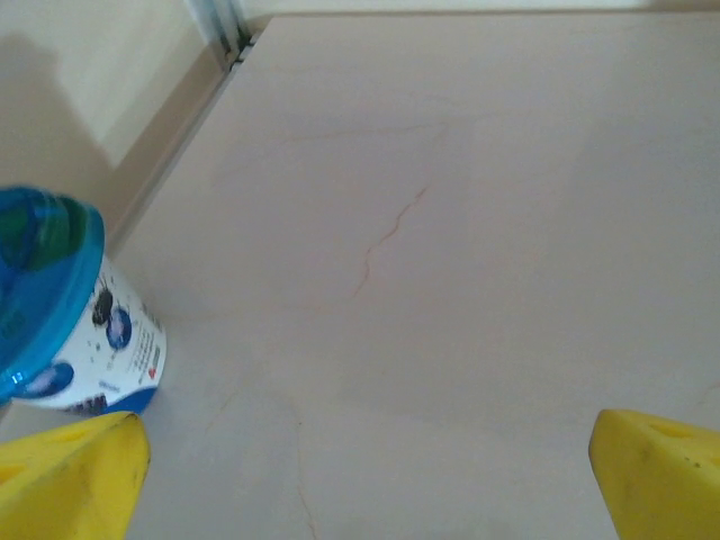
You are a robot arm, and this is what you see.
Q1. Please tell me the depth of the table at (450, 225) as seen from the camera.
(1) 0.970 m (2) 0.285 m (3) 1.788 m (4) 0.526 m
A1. 2

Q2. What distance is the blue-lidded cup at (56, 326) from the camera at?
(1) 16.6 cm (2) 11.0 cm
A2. 1

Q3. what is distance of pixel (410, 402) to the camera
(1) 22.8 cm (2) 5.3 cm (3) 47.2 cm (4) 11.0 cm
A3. 1

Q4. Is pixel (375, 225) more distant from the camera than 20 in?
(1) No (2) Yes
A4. 1

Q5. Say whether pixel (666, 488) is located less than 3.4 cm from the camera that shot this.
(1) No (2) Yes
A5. 1

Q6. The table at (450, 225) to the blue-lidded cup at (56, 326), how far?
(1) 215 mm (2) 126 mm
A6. 1

